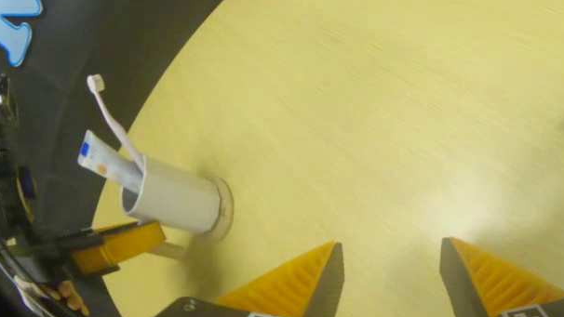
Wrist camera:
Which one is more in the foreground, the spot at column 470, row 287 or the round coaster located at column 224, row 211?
the spot at column 470, row 287

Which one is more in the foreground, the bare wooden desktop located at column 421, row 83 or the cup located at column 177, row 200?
the bare wooden desktop

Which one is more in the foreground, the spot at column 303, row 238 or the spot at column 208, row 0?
the spot at column 303, row 238

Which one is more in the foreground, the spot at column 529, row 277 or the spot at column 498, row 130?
the spot at column 529, row 277

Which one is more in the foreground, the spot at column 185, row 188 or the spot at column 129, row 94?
the spot at column 185, row 188

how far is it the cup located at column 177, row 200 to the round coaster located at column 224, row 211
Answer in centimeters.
5.6 cm

